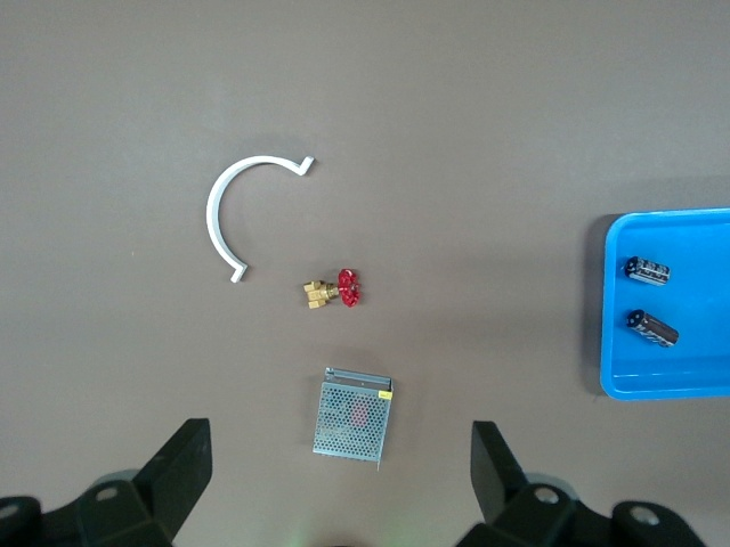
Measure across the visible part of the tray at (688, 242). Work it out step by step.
Real size ≈ 26.3 cm
Opposite edges: (665, 211), (665, 398)
Apparent size = 398 - 211 = 187 px
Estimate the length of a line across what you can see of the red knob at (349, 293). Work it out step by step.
Real size ≈ 5.0 cm
Opposite edges: (349, 269), (349, 307)
Apparent size = 307 - 269 = 38 px
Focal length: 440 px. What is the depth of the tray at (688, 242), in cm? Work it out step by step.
Distance = focal length × real size / apparent size = 440 × 26.3 / 187 = 61.9 cm
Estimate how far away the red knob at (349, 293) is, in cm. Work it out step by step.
Distance = focal length × real size / apparent size = 440 × 5.0 / 38 = 57.9 cm
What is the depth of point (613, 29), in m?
0.566
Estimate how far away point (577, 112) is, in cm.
58.4
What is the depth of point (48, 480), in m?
0.686
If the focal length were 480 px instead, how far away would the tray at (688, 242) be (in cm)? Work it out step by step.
Distance = focal length × real size / apparent size = 480 × 26.3 / 187 = 67.5 cm
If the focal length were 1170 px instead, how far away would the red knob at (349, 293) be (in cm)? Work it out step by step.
Distance = focal length × real size / apparent size = 1170 × 5.0 / 38 = 153.9 cm
